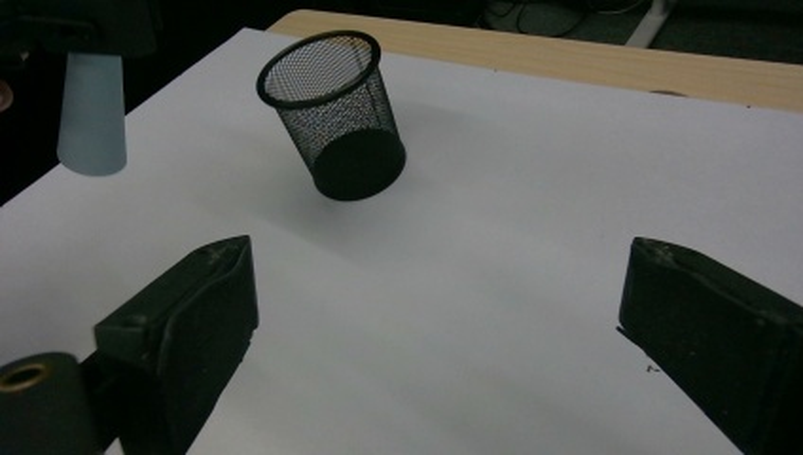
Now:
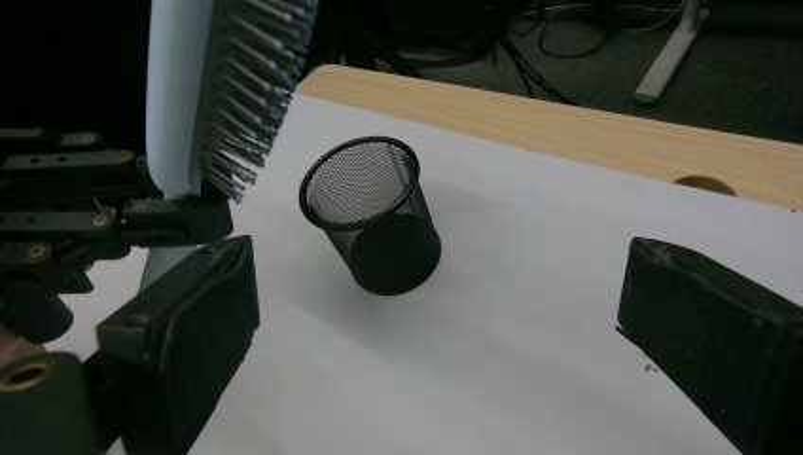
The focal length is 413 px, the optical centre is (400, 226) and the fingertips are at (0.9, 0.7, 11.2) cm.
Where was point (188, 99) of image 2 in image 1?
out of view
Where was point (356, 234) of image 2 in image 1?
[315, 125]
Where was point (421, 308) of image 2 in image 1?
[384, 215]
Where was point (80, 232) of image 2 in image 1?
out of view
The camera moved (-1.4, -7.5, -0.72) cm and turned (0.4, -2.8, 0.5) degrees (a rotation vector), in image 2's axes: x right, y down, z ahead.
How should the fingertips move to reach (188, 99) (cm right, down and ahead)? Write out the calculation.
Same point in image 1: out of view, so can't triangulate
Depth by eye: about 12.4 cm
Right of the camera = (x - centre x) * depth / focal length = (188 - 400) * 12.4 / 413 = -6.4 cm
Down from the camera = (y - centre y) * depth / focal length = (99 - 226) * 12.4 / 413 = -3.8 cm
From the fingertips = (right, down, depth) - fingertips = (-6.4, -3.8, 12.4) - (0.9, 0.7, 11.2) = (-7.3, -4.5, 1.2) cm
If I closed now, would that point be between the fingertips? no
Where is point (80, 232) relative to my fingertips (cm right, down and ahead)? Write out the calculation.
Same point in image 1: out of view, so can't triangulate
Depth by eye: about 16.0 cm
Right of the camera = (x - centre x) * depth / focal length = (80 - 400) * 16.0 / 413 = -12.4 cm
Down from the camera = (y - centre y) * depth / focal length = (232 - 226) * 16.0 / 413 = 0.2 cm
From the fingertips = (right, down, depth) - fingertips = (-12.4, 0.2, 16.0) - (0.9, 0.7, 11.2) = (-13.3, -0.5, 4.8) cm
If I closed now, would that point be between the fingertips? no
